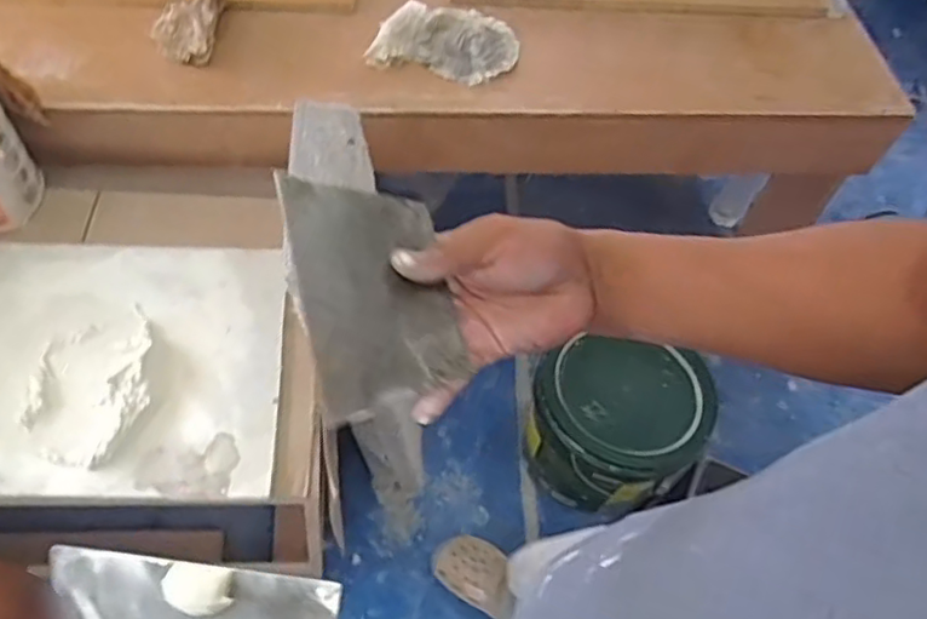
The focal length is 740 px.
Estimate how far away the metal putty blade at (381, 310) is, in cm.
42.0
